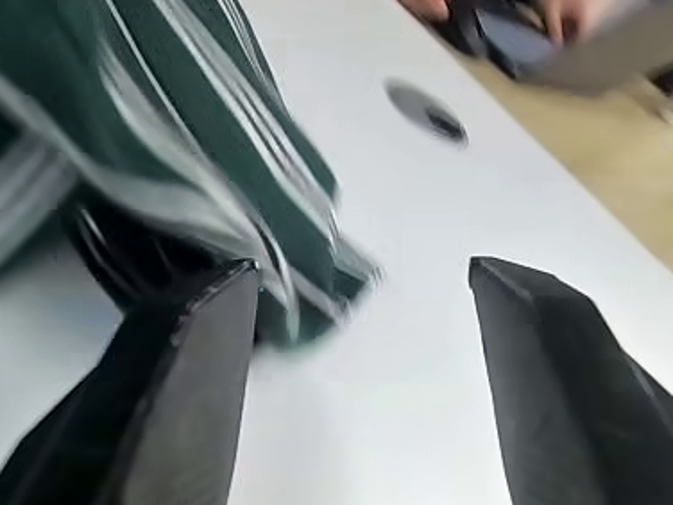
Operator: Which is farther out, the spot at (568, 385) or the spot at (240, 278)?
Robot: The spot at (240, 278)
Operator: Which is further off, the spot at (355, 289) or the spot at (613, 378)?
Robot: The spot at (355, 289)
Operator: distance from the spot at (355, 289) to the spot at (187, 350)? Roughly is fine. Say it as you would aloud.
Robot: One hundred ten millimetres
